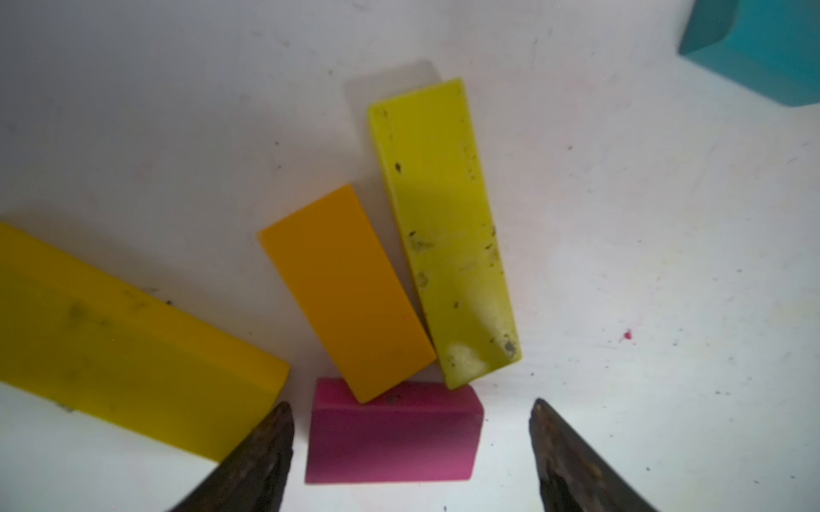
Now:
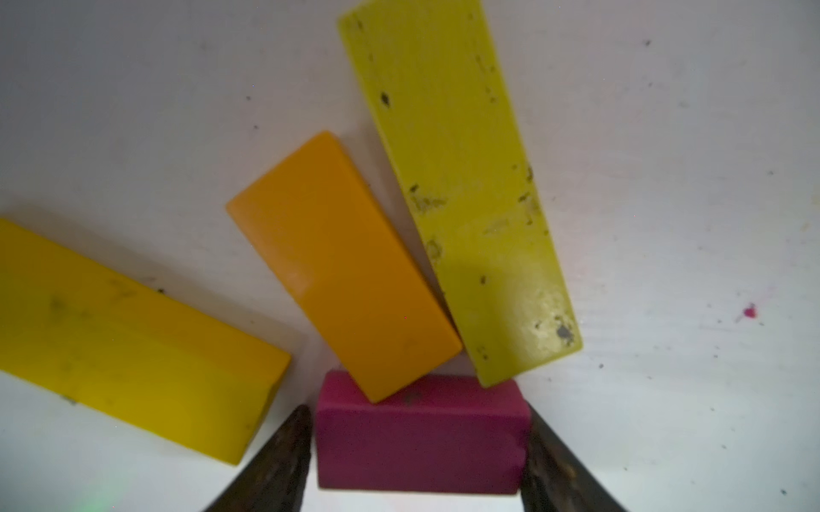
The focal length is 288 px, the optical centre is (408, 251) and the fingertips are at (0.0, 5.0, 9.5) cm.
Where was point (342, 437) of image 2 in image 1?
[332, 435]
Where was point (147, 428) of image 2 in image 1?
[148, 433]
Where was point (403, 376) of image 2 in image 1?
[388, 380]
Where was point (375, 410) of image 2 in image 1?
[363, 410]
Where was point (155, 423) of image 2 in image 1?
[157, 428]
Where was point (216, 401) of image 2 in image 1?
[224, 404]
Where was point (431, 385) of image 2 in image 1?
[407, 389]
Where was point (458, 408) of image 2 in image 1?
[429, 406]
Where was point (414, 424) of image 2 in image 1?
[395, 420]
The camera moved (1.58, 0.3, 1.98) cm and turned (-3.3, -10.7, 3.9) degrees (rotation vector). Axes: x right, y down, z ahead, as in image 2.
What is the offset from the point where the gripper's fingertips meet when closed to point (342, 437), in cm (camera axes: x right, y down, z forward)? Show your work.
In image 1: (332, 435)
Lens distortion: small
With the camera's turn undone = (332, 435) rotated by (3.3, 10.7, -3.9) degrees = (400, 411)
Disparity in x = 400 - 342 = 58 px
Pixels from centre = 400 - 408 = -8 px
Depth = (focal length * move right - pixels from centre * move ahead) / disparity = (288 * 1.58 - (-8) * 1.98) / 58 = (455.04 - (-15.84)) / 58 = 470.88 / 58 = 8.1 cm
Right of the camera: about -1.9 cm
Down from the camera: about 5.0 cm
From the fingertips = (right, down, depth) - fingertips = (-1.9, 5.0, 8.1) - (0.0, 5.0, 9.5) = (-1.9, 0.0, -1.4) cm
Between the fingers? yes
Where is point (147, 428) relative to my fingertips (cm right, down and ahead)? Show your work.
In image 1: (148, 433)
Lens distortion: small
With the camera's turn undone = (148, 433) rotated by (3.3, 10.7, -3.9) degrees = (248, 403)
Disparity in x = 248 - 147 = 101 px
Pixels from centre = 248 - 408 = -160 px
Depth = (focal length * move right - pixels from centre * move ahead) / disparity = (288 * 1.58 - (-160) * 1.98) / 101 = (455.04 - (-316.8)) / 101 = 771.84 / 101 = 7.6 cm
Right of the camera: about -7.0 cm
Down from the camera: about 4.4 cm
From the fingertips = (right, down, depth) - fingertips = (-7.0, 4.4, 7.6) - (0.0, 5.0, 9.5) = (-7.0, -0.6, -1.9) cm
Between the fingers? no
